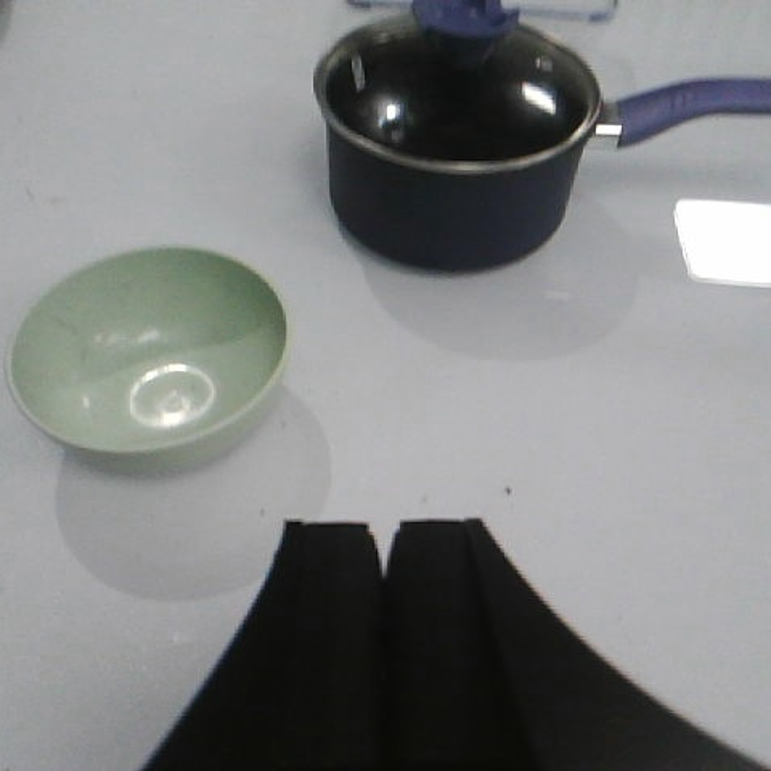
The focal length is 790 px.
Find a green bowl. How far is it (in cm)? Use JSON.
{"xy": [146, 360], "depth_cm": 45.5}
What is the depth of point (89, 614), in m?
0.360
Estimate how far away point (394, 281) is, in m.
0.497
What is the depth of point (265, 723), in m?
0.075
